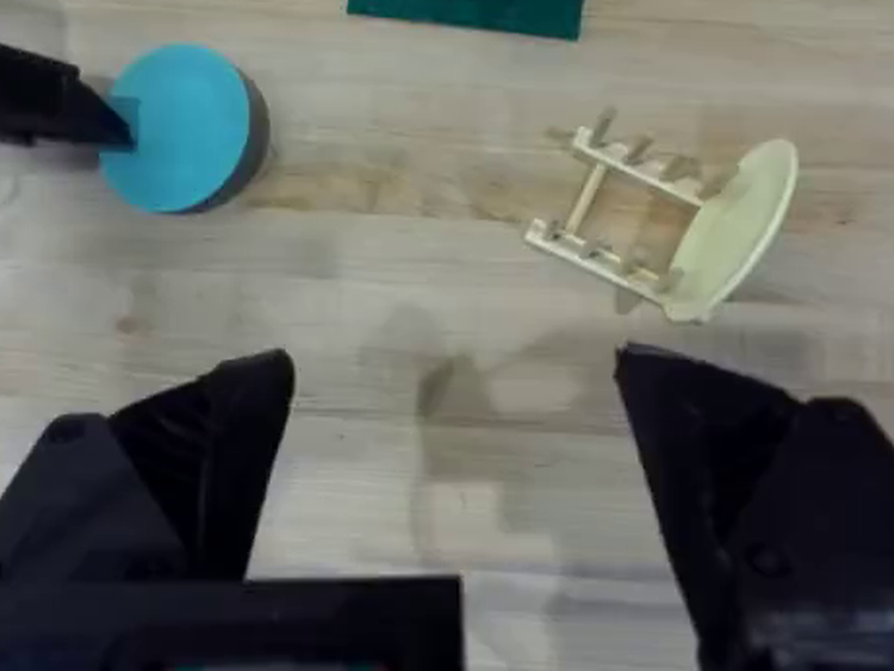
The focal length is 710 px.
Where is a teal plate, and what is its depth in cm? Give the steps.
Pixel: (185, 129)
Edge pixels: (165, 213), (191, 46)
Apparent size = √((191 - 165)² + (213 - 46)²) = 169 px
Actual size ≈ 11.4 cm
Distance from the camera = focal length · actual size / apparent size = 710 · 11.4 / 169 = 47.9 cm
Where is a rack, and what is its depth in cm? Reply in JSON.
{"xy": [617, 216], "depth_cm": 46.8}
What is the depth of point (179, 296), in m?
0.476
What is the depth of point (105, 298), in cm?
47.8
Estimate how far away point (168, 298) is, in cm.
47.6
